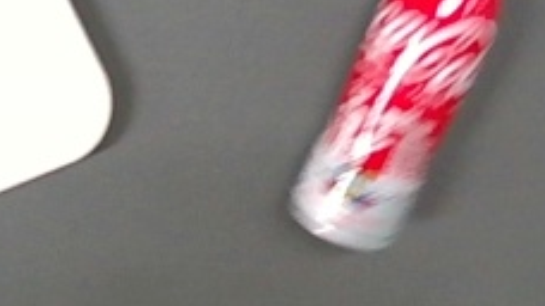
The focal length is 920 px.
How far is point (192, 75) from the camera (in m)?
0.448
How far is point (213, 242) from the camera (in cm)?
46.8
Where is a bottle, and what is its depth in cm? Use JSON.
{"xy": [426, 41], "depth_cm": 39.5}
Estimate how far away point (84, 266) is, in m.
0.473
